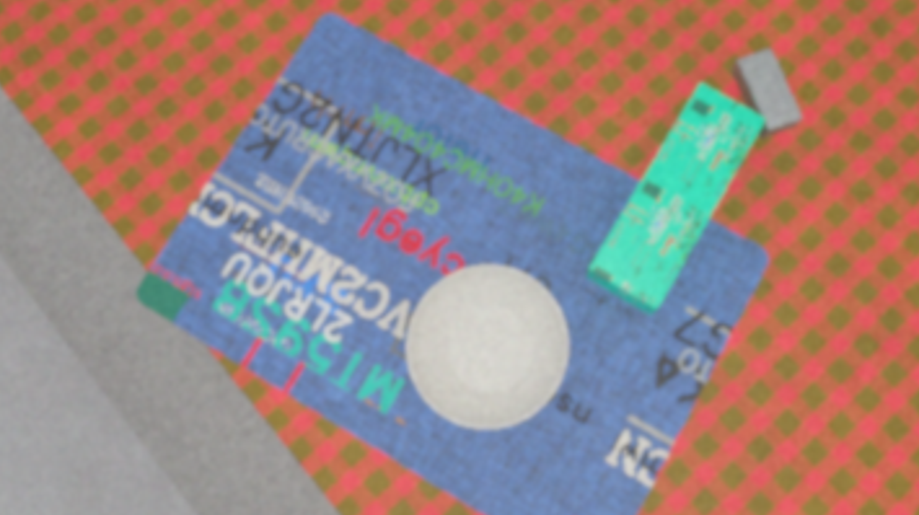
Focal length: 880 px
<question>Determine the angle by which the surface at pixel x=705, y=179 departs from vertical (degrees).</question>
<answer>about 90°</answer>
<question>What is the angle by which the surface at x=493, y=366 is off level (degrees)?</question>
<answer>about 0°</answer>
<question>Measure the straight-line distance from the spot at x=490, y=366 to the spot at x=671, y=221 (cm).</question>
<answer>about 16 cm</answer>
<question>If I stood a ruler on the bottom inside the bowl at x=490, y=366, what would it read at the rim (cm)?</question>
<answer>about 3 cm</answer>
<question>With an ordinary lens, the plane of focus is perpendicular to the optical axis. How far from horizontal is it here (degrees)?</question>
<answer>about 11°</answer>
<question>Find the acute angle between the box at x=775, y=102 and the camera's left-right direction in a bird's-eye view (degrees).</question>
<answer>about 71°</answer>
